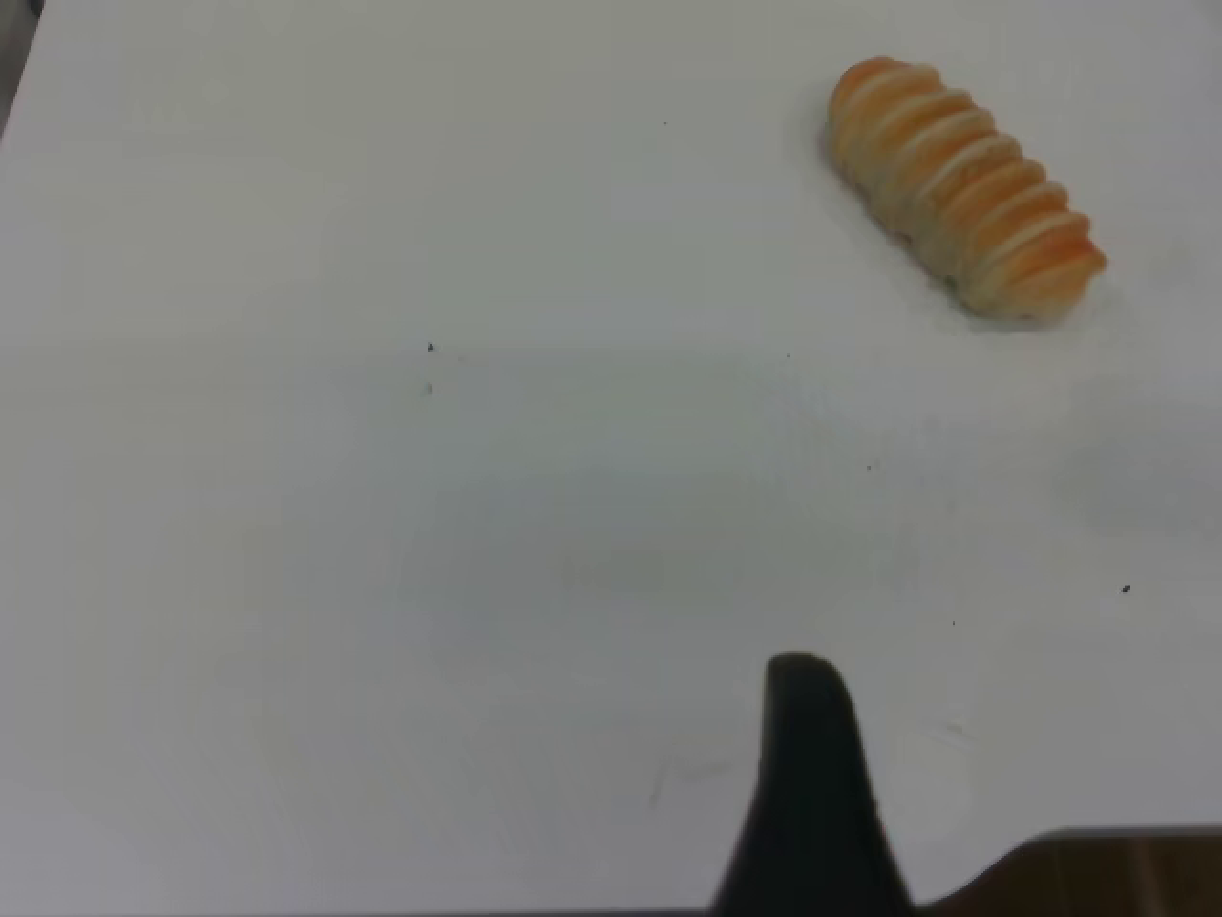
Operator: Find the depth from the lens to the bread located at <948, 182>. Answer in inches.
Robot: 19.5 in
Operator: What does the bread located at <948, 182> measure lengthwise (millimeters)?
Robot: 147 mm
